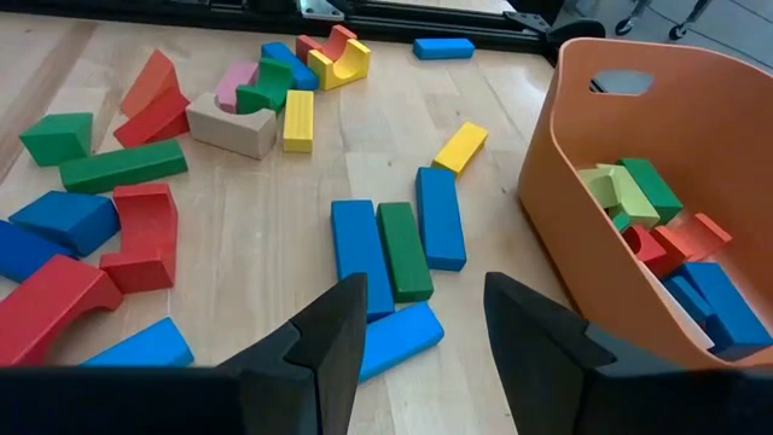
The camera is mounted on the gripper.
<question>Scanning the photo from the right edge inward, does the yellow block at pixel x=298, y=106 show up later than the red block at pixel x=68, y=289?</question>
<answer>No</answer>
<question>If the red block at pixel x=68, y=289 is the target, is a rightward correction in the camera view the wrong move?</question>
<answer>Yes</answer>
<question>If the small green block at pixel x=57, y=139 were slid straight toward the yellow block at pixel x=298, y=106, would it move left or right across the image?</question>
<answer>Right</answer>
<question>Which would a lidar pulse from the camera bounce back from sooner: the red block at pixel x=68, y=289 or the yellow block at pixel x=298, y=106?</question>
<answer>The red block</answer>
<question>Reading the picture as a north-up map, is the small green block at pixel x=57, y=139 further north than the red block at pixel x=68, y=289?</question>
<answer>Yes</answer>
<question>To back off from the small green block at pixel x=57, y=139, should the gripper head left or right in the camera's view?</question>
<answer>Right</answer>
